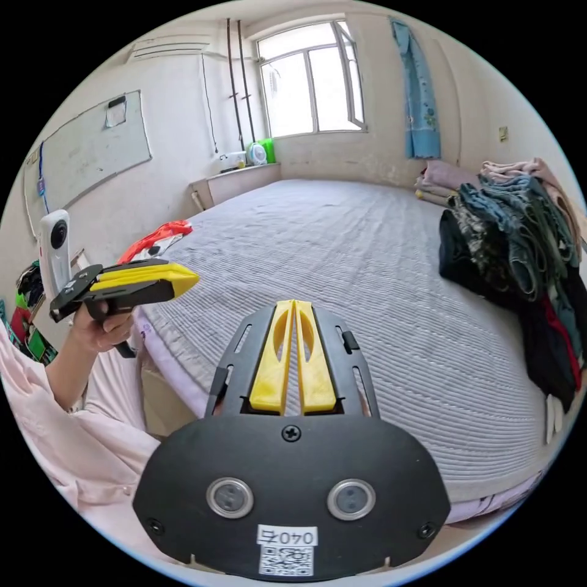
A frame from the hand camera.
Depth to pixel (267,178), please. Use centimeters. Answer: 199.0 cm
Which sits further from the lens, pixel (313,172) or pixel (226,290)? Answer: Pixel (313,172)
Compared with pixel (326,195), is pixel (148,307) closer to the camera? Answer: Yes
Is pixel (216,334) further away from the camera than pixel (253,357)? Answer: Yes
Length of the straight line joining pixel (253,357) and pixel (313,172), in centimeters? Answer: 257.7 cm
Distance of pixel (267,178) relative to pixel (148,307), in centimeters? Answer: 228.5 cm
